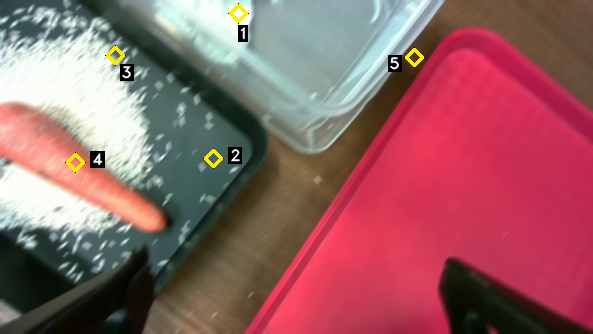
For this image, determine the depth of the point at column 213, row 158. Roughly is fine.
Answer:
approximately 0.24 m
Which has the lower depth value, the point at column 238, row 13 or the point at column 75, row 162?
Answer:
the point at column 75, row 162
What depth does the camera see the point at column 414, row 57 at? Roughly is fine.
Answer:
approximately 0.28 m
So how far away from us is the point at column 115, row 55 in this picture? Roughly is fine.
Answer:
approximately 0.24 m
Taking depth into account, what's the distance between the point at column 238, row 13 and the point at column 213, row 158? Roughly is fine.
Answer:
approximately 0.13 m
